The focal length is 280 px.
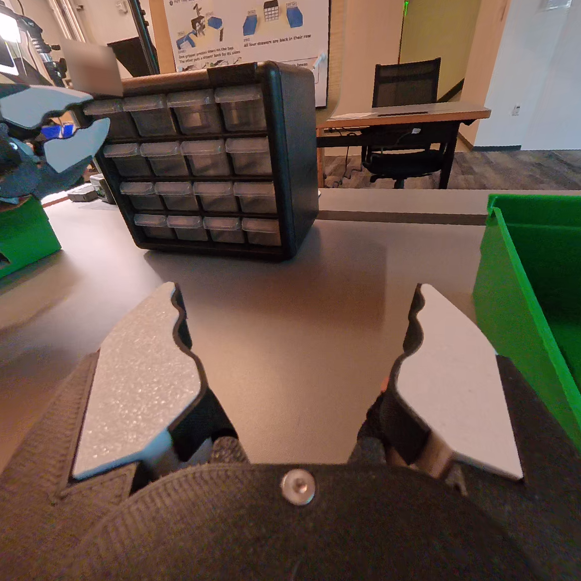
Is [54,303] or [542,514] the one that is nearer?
[542,514]

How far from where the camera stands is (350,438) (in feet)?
0.605

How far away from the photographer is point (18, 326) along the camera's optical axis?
32.5cm

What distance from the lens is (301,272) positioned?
36.2 centimetres

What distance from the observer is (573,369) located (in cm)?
20.9

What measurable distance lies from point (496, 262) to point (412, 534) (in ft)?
0.741

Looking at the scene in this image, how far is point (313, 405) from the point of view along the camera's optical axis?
0.207 m

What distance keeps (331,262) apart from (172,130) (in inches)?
9.86

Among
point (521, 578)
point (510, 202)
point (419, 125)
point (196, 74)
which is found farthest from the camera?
point (419, 125)

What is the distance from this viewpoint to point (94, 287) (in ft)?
1.252

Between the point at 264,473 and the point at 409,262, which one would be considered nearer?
the point at 264,473

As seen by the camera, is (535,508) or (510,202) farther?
(510,202)

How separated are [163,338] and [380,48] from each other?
664.7 cm

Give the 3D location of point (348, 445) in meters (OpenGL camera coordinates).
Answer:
(0.039, -0.103, -0.180)

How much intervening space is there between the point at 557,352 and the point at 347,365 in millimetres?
139

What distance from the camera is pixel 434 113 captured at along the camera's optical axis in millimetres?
1407

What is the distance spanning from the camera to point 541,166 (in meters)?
3.023

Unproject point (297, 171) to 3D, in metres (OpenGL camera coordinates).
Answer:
(0.010, 0.147, -0.347)

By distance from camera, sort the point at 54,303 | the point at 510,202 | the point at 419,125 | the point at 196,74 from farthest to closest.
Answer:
the point at 419,125 > the point at 54,303 > the point at 196,74 > the point at 510,202

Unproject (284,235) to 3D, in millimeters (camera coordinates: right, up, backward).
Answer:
(-6, 70, -355)

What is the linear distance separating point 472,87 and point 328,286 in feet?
17.722

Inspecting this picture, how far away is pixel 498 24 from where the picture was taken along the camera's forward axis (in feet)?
10.818

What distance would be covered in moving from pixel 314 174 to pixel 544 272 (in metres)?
0.314
